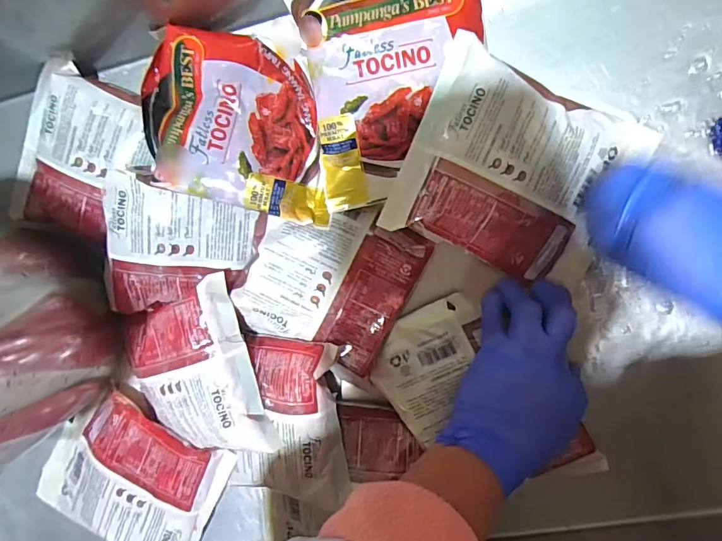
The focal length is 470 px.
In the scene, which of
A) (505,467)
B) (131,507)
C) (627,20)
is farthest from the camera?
(131,507)

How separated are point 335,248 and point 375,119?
0.102 meters

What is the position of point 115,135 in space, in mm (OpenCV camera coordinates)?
(-194, -106, 367)

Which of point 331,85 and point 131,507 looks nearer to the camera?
point 331,85

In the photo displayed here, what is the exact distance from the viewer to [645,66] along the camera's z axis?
0.350 m

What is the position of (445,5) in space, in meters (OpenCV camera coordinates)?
(0.059, -0.186, 0.327)

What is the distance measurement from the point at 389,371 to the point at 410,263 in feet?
0.291

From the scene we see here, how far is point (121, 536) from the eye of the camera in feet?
1.332

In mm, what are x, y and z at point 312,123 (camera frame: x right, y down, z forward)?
(-37, -112, 356)

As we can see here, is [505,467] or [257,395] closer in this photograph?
[505,467]

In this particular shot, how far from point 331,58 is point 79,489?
43.4 centimetres

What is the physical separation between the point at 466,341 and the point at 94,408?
34.0 cm

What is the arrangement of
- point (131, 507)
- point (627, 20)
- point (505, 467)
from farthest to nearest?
point (131, 507) > point (627, 20) > point (505, 467)

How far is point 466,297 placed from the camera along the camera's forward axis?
387 mm

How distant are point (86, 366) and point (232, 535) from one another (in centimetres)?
21.1

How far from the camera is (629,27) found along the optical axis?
0.349 meters

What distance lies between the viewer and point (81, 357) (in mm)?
349

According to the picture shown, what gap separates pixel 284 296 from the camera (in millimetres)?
363

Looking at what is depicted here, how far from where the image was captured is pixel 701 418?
0.558m

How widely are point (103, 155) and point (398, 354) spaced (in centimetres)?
28.3

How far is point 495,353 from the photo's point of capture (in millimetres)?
347

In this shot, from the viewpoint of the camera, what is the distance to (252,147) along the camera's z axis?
0.349 m
